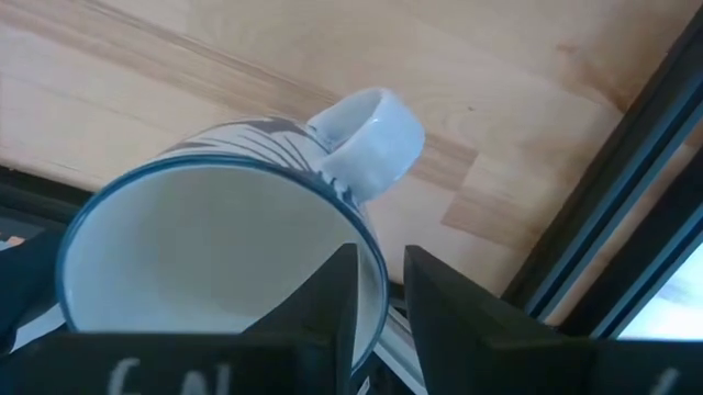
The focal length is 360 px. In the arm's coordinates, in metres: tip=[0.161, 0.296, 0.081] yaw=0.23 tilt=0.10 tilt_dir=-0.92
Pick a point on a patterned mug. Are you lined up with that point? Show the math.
Patterned mug: at (236, 235)
Where the gripper would land: (362, 153)
Offset right in the picture ~ -0.048 m
Offset up in the picture ~ 0.001 m
Picture right, in the arm's axes = (cos(yaw), sin(yaw)) = (cos(0.23), sin(0.23)) = (0.974, 0.228)
Picture up, in the arm's axes = (-sin(yaw), cos(yaw)) = (-0.228, 0.974)
Move = offset right * picture right + offset up * picture up = -0.048 * (0.974, 0.228) + 0.001 * (-0.228, 0.974) = (-0.047, -0.010) m
New position = tip + move = (0.161, 0.296) + (-0.047, -0.010) = (0.114, 0.286) m
Distance to move = sqrt((-0.047)**2 + (-0.010)**2) = 0.048 m
Lined up (within 0.02 m)? 0.048 >= 0.02, so no
